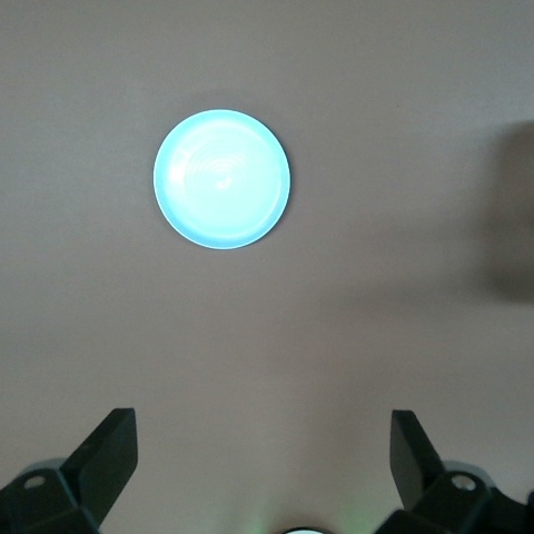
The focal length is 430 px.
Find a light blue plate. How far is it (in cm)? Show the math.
Pixel: (221, 169)
Endpoints: (221, 110), (221, 248)
Size in the image = 248 - 110 = 138 px
Real size ≈ 18.4 cm
Depth = focal length × real size / size in the image = 430 × 18.4 / 138 = 57.3 cm
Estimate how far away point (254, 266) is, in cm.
62.2
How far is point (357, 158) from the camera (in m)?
0.592
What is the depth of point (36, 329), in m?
0.644
